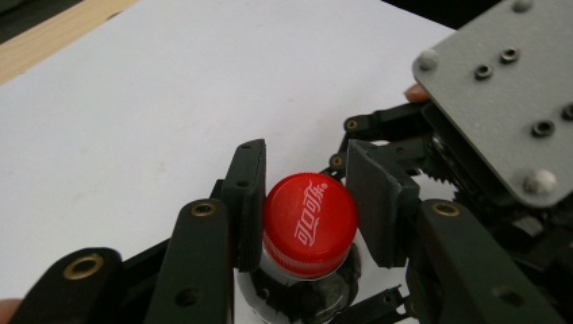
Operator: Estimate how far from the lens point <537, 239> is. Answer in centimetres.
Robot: 11.3 cm
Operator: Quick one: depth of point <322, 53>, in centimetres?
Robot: 36.7 cm
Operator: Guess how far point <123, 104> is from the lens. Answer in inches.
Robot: 12.1 in
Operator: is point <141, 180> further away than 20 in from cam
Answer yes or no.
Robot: no
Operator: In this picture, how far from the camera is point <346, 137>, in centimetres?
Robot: 17.0 cm
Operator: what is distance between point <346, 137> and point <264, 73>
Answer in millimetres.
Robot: 206 mm
